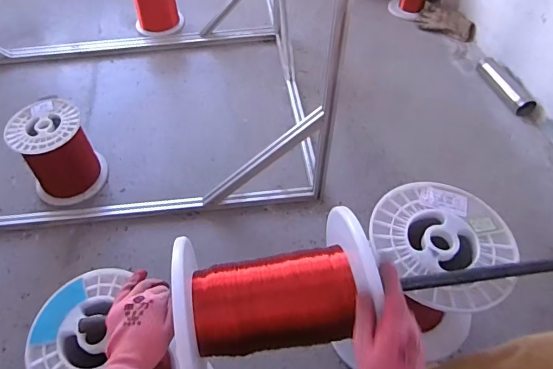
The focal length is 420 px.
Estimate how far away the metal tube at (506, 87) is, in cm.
142.5
